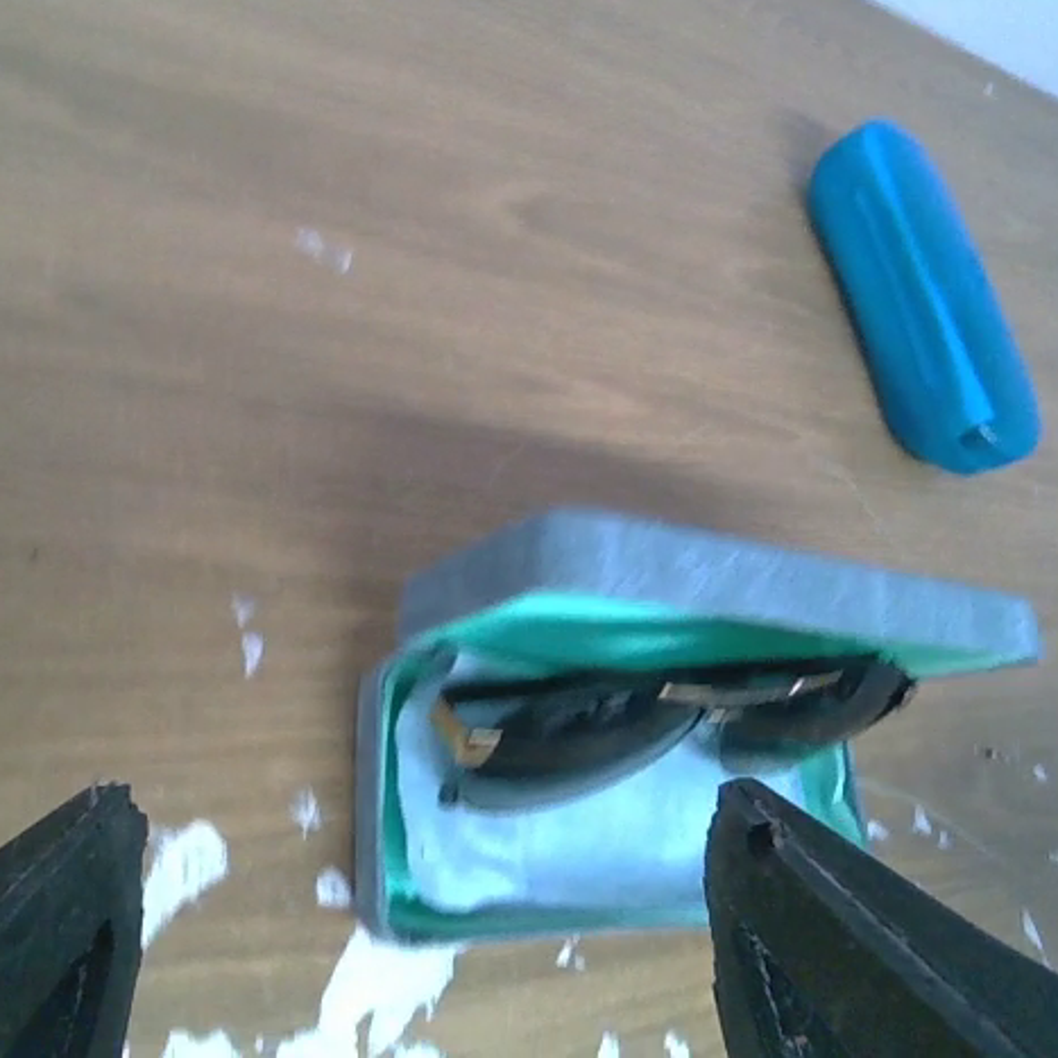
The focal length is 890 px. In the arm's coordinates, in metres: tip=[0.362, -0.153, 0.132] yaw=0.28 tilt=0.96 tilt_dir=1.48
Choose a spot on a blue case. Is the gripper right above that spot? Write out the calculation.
Blue case: at (943, 356)
Going straight down, the gripper lands at: (177, 883)
Gap right in the image ≈ 0.271 m
Gap up in the image ≈ 0.193 m
Image right, in the arm's axes = (cos(yaw), sin(yaw)) = (cos(0.28), sin(0.28)) = (0.961, 0.276)
Image up, in the arm's axes = (-sin(yaw), cos(yaw)) = (-0.276, 0.961)
Move = gap right * image right + gap up * image up = 0.271 * (0.961, 0.276) + 0.193 * (-0.276, 0.961) = (0.207, 0.260) m
New position = tip + move = (0.362, -0.153) + (0.207, 0.260) = (0.569, 0.107) m
Distance to move = sqrt(0.207^2 + 0.260^2) = 0.332 m
Lined up (within 0.02 m)? 0.332 >= 0.02, so no
